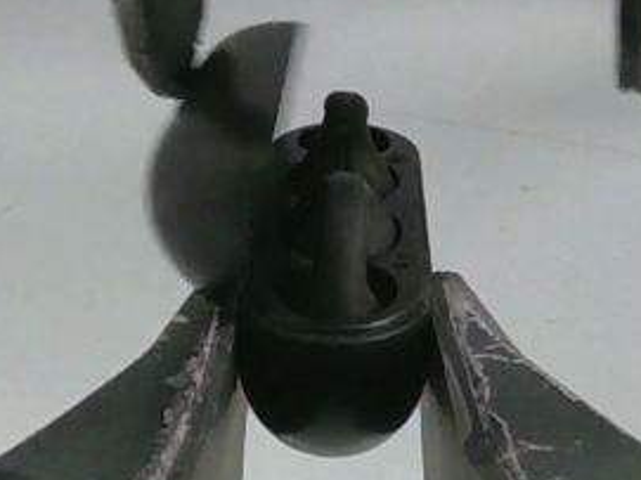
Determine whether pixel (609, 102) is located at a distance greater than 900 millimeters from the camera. no
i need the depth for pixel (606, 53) around 52.1 centimeters
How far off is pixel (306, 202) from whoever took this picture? around 12.9 centimeters
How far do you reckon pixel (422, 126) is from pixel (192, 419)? around 42.5 centimeters
